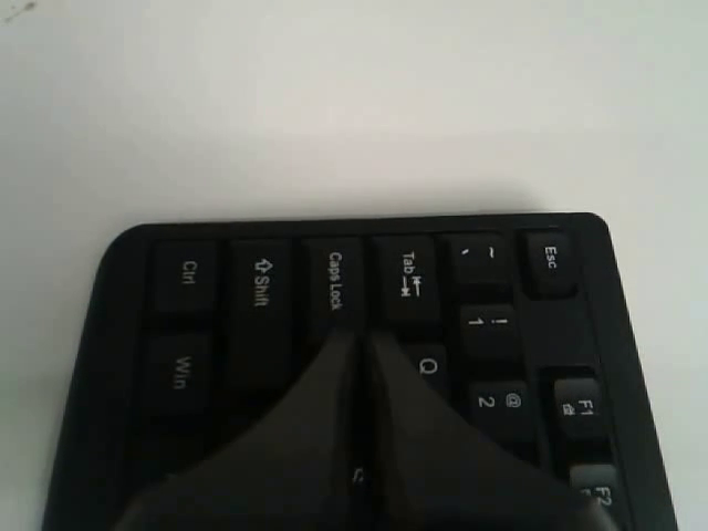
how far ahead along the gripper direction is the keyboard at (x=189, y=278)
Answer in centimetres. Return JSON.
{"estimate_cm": 2.4}
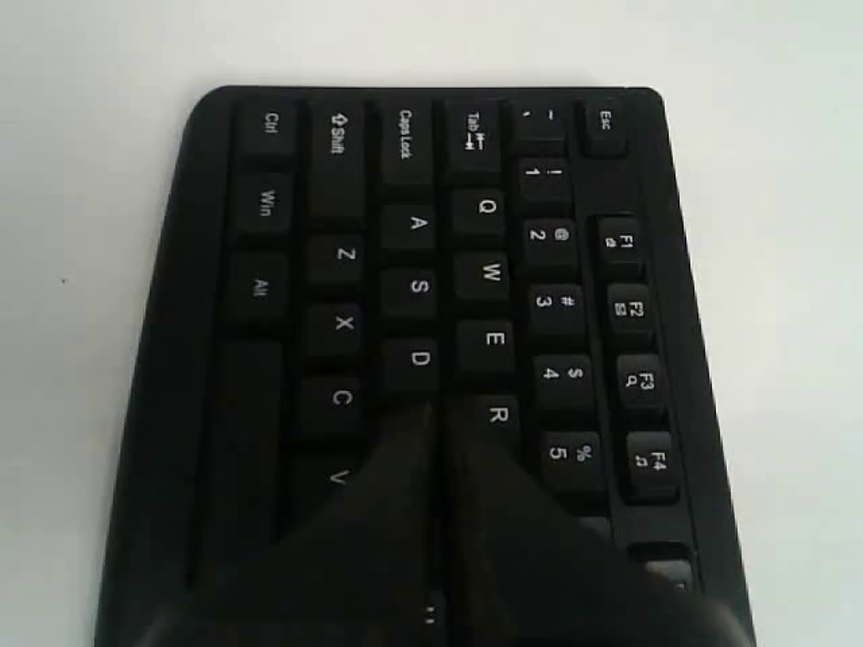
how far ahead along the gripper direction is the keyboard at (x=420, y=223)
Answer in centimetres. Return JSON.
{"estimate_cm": 6.8}
